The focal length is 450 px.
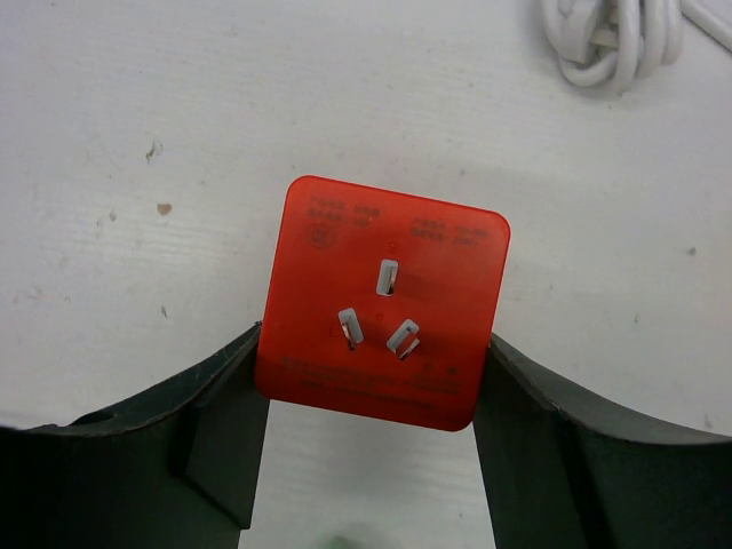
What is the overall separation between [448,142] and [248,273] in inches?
4.38

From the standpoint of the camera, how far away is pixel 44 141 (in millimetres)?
205

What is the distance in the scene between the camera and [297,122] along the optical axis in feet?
0.69

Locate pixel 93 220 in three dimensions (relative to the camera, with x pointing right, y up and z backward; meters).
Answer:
(-0.130, 0.028, -0.205)

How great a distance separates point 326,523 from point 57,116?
22.5 centimetres

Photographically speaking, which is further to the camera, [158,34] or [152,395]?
[158,34]

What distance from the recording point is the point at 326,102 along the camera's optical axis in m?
0.21

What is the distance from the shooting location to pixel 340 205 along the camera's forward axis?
113 mm

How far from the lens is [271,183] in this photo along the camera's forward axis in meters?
0.21

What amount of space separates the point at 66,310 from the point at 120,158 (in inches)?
2.91

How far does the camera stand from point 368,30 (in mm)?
211

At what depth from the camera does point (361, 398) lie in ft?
0.38

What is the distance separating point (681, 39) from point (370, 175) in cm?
13.9

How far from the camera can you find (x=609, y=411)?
78mm

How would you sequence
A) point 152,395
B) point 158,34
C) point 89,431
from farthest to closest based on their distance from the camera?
point 158,34 → point 152,395 → point 89,431

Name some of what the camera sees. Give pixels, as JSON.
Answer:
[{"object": "coiled white cord", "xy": [606, 41]}]

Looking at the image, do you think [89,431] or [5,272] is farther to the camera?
[5,272]

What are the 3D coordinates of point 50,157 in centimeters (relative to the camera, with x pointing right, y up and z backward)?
(-15.0, 5.7, -20.5)
